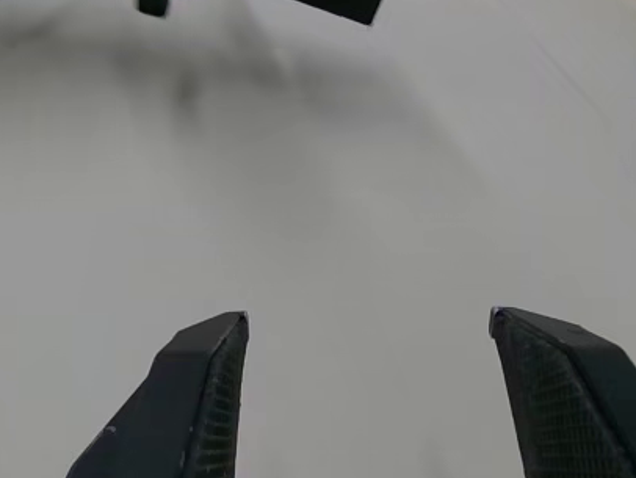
Which sits in front relative to the camera, point <545, 375> or point <635, 39>?
Answer:
point <545, 375>
What is the depth value of point <235, 14>?
Answer:
13.6 inches
What's the camera's distance to point <260, 82>?
Answer:
12.0 inches
What is the depth separation between point <627, 401> and point <348, 137>, the farther of the two?
Answer:
8.7 inches
Is the camera more than 20 inches away from point <503, 49>?
Answer:
no
